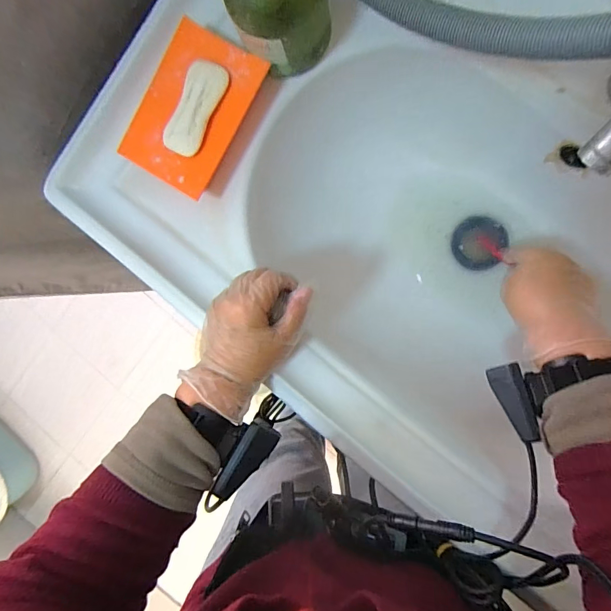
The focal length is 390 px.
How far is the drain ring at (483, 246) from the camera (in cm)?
48.9
